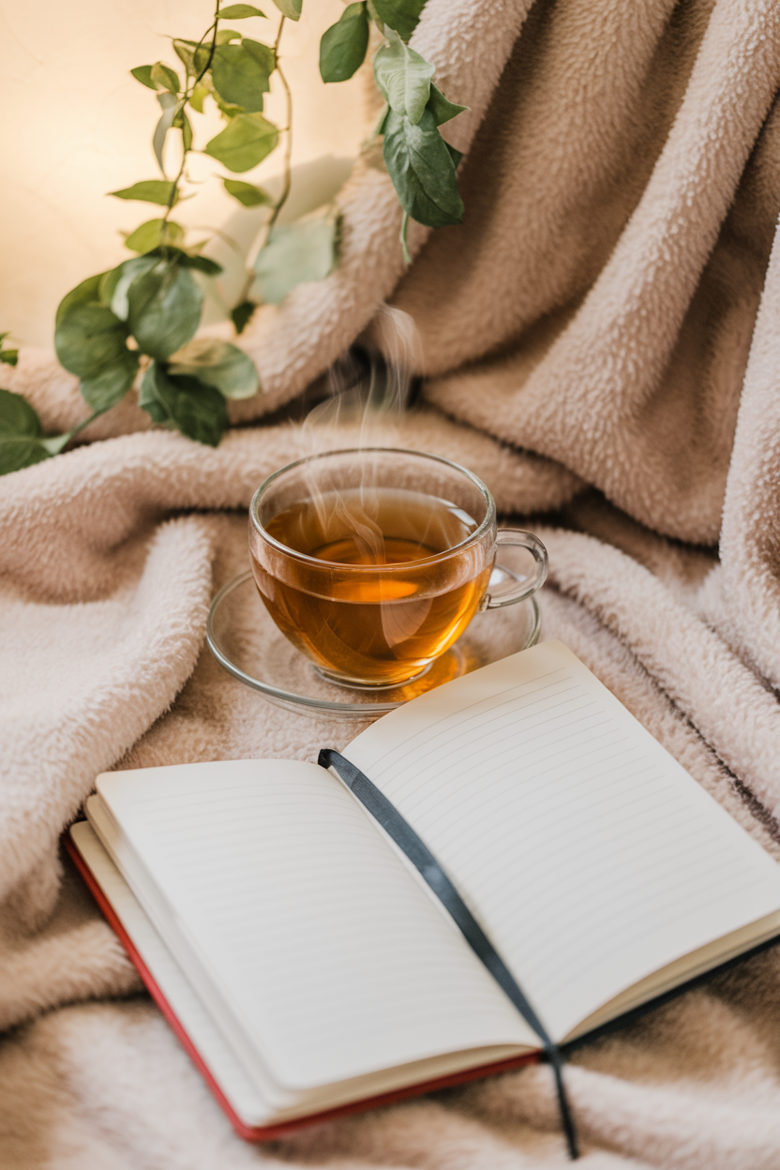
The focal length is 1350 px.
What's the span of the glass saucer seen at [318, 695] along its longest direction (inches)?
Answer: 6 inches
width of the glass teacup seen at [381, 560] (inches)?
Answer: 5 inches
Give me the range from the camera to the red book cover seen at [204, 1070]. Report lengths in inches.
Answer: 17 inches
